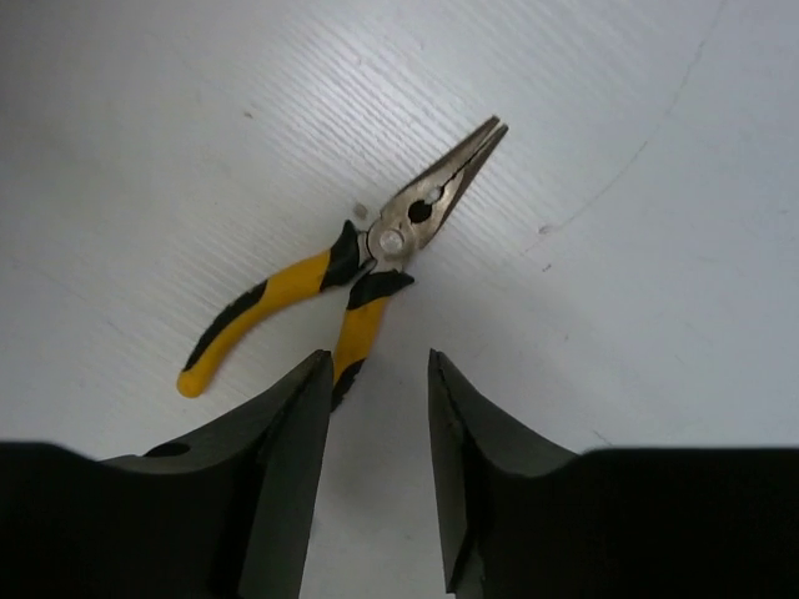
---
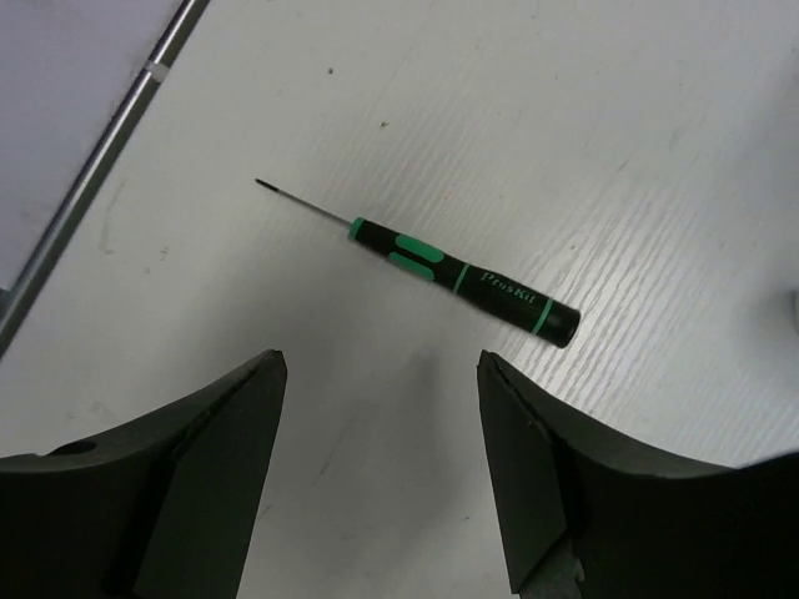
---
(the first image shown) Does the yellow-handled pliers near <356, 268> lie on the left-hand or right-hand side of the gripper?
Left

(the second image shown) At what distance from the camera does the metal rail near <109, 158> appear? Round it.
23 cm

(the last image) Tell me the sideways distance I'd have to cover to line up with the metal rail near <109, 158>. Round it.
13 cm left

